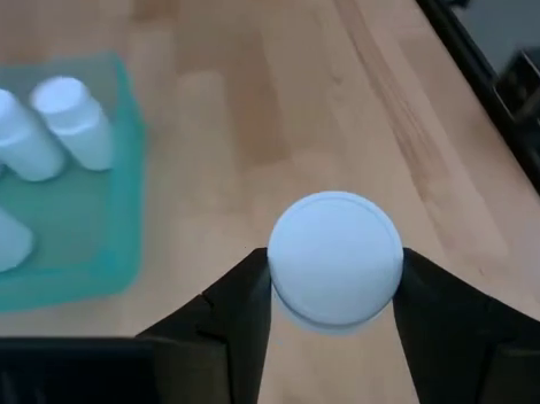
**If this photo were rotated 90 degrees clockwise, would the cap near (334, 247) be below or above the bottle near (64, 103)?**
below

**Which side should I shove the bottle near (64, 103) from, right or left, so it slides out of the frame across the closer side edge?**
right

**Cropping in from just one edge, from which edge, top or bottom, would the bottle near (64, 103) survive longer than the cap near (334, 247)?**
bottom

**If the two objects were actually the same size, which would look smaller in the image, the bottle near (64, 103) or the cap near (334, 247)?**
the bottle

